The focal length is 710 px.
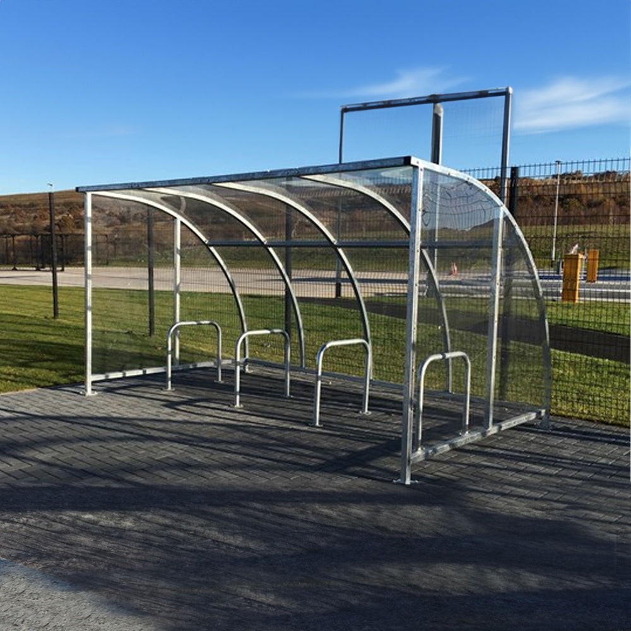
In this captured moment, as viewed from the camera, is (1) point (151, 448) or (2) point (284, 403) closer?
(1) point (151, 448)

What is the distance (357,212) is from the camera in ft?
23.3

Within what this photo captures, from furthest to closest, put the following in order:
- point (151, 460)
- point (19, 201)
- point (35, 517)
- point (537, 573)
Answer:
point (19, 201)
point (151, 460)
point (35, 517)
point (537, 573)

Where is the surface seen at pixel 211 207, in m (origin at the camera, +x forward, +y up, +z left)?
(8.31, 1.25, 1.21)

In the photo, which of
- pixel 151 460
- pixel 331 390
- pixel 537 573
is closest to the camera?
pixel 537 573

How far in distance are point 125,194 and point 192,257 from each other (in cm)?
161

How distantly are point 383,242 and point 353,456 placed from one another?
245cm

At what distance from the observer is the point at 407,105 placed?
957 centimetres

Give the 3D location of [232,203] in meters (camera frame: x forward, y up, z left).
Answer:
(8.02, 1.26, 0.93)

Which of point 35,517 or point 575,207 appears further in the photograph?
point 575,207

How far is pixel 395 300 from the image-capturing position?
328 inches

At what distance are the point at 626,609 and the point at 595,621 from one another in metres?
0.22

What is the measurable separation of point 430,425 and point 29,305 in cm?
1374

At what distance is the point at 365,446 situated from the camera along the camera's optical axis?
19.6 ft

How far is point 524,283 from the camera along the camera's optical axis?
20.9ft

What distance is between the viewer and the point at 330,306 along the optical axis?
1144 cm

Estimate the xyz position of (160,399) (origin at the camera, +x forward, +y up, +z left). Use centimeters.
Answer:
(757, -89, 164)

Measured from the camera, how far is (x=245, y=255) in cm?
910

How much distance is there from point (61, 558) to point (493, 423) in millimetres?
3944

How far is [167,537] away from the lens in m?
4.03

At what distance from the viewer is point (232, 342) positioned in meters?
10.1

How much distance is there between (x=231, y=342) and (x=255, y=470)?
194 inches

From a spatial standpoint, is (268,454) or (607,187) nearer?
(268,454)
